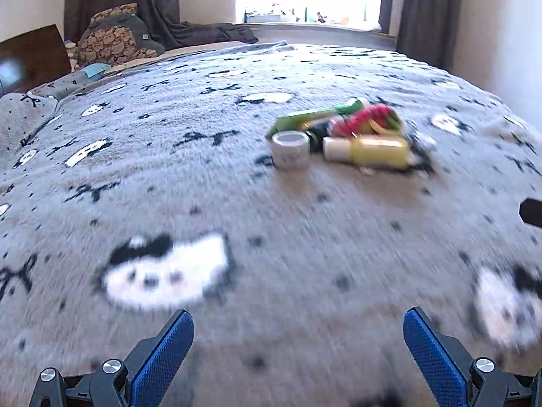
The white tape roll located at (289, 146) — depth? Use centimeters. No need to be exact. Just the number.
22

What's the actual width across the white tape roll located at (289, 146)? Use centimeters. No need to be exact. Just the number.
3

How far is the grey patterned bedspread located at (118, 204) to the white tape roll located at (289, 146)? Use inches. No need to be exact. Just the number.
7

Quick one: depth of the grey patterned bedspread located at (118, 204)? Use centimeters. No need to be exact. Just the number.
20

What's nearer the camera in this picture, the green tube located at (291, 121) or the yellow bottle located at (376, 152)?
yellow bottle

